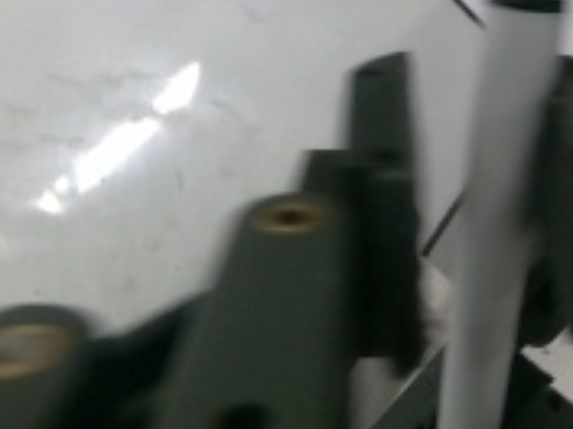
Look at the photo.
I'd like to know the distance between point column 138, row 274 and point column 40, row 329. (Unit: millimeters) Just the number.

130

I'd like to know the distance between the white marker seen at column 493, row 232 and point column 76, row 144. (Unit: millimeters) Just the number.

135

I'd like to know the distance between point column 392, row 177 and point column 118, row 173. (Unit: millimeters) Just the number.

138

